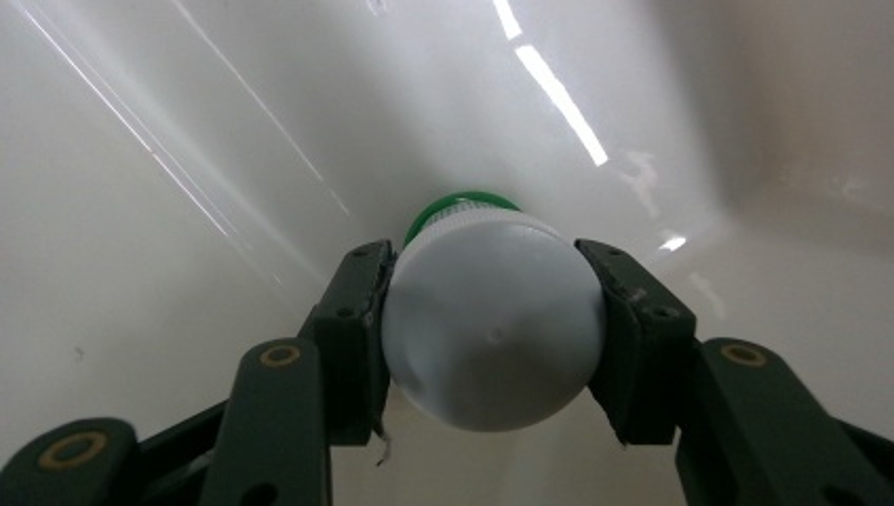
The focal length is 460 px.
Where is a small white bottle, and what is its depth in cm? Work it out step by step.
Position in the image: (494, 315)
Edges: (454, 425), (533, 220)
Span in the image = sqrt((533 - 454)^2 + (425 - 220)^2) = 220 px
Actual span ≈ 4.1 cm
Depth = focal length * actual span / span in the image = 460 * 4.1 / 220 = 8.6 cm
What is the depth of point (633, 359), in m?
0.075
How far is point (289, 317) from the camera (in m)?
0.151
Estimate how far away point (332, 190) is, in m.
0.136
